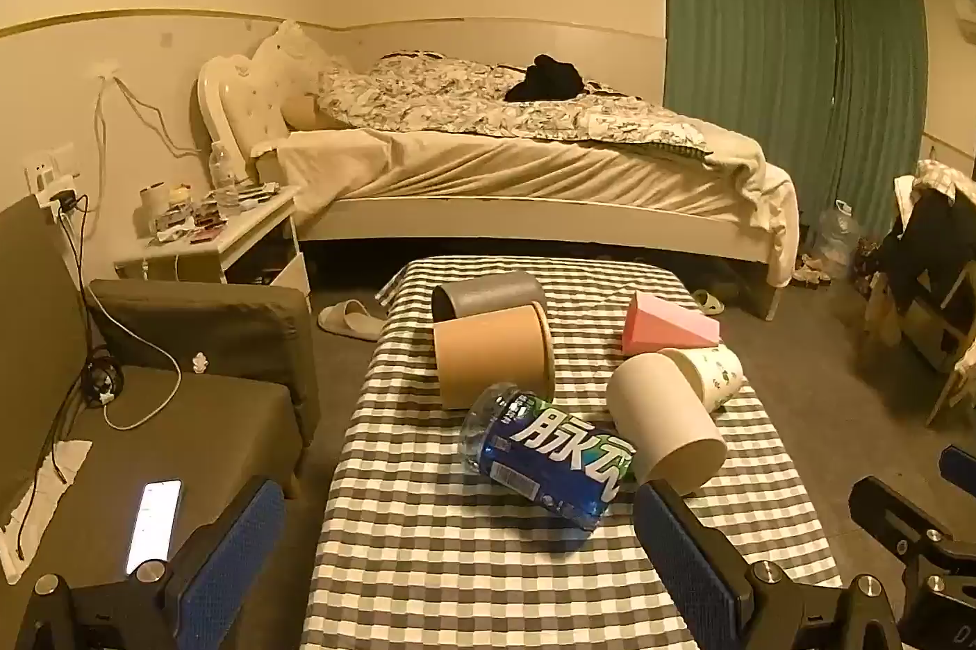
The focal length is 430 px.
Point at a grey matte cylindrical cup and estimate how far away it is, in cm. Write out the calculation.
Position in the image: (486, 294)
Opposite edges: (431, 301), (541, 288)
Size in pixels = sqrt((541 - 431)^2 + (301 - 288)^2) = 111 px
Actual size: about 11.1 cm
Distance from the camera = focal length * actual size / size in pixels = 430 * 11.1 / 111 = 43.0 cm
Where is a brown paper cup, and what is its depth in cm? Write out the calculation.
Position in the image: (498, 346)
Opposite edges: (436, 362), (551, 350)
Size in pixels = sqrt((551 - 436)^2 + (362 - 350)^2) = 116 px
Actual size: about 8.7 cm
Distance from the camera = focal length * actual size / size in pixels = 430 * 8.7 / 116 = 32.2 cm
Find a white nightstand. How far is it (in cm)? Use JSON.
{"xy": [270, 246], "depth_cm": 127.6}
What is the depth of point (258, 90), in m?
1.23
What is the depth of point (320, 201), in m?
1.28
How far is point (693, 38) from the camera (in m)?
1.90
